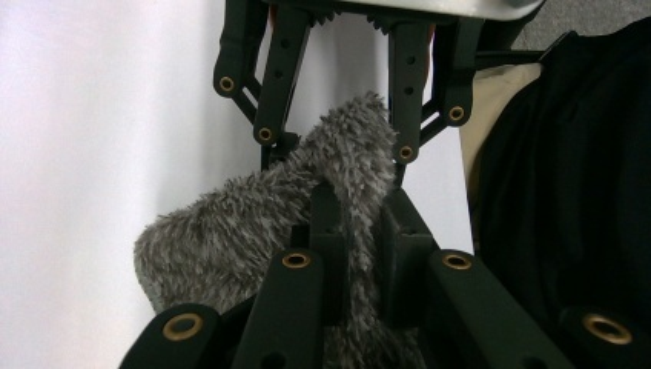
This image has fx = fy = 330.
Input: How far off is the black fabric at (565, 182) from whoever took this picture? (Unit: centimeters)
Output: 24.4cm or so.
